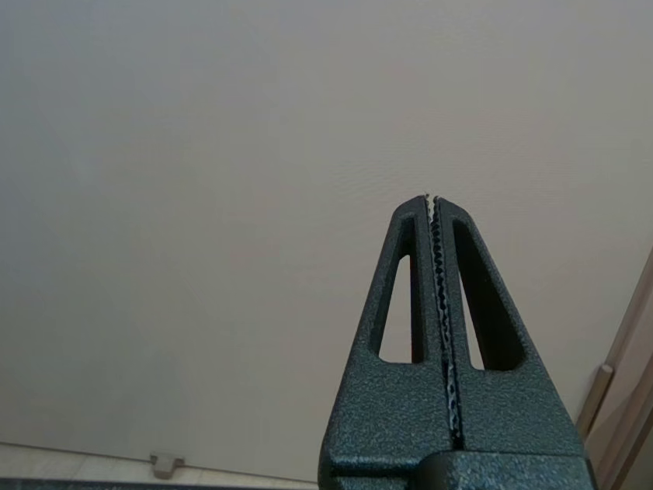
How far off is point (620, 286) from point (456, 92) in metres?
0.31

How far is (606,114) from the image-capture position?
46.0 cm

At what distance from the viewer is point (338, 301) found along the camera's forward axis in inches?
23.94

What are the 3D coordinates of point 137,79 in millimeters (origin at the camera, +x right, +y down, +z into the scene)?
(-189, -166, 526)

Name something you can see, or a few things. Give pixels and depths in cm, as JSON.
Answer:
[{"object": "doorstop", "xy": [165, 463], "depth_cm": 80.4}]

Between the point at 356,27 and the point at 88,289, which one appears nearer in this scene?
the point at 356,27

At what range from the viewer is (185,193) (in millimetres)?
579

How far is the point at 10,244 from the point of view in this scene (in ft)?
2.19

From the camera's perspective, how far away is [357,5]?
44.8 centimetres

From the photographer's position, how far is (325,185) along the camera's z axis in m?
0.54

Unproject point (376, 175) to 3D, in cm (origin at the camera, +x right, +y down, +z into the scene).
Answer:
(5.2, -7.2, 52.2)

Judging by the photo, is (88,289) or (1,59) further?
(88,289)

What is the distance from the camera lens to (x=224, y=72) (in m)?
0.50

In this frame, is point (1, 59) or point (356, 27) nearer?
point (356, 27)

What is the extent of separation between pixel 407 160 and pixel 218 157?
0.20 metres

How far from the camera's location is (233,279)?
62.3cm

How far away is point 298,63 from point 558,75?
24.6 cm

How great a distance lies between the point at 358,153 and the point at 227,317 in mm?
280
